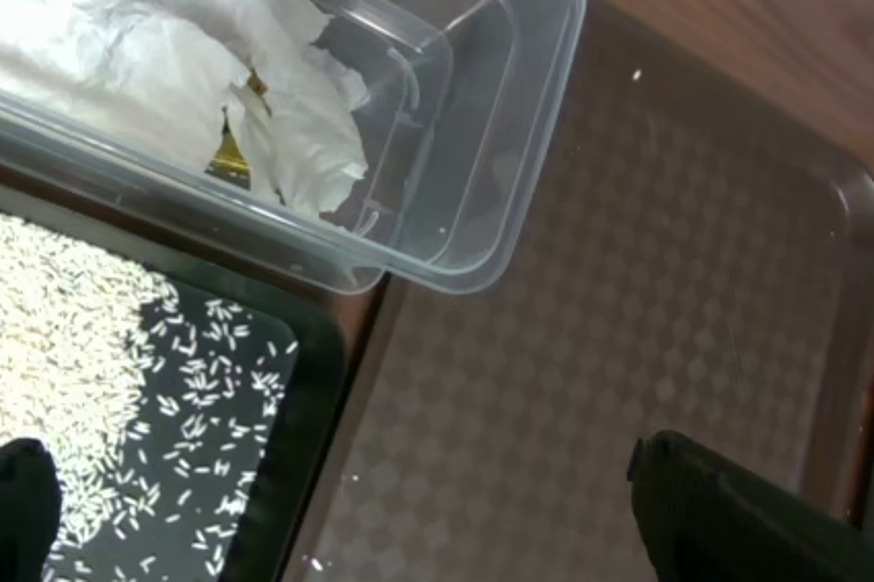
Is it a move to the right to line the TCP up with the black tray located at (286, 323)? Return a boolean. false
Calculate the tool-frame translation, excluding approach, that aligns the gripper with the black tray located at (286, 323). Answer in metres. left by 0.024, then down by 0.095
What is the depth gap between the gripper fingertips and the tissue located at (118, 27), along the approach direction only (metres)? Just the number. 0.158
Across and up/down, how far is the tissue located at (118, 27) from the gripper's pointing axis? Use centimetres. left by 7.3, then up by 3.7
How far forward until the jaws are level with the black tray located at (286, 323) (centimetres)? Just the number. 18.0
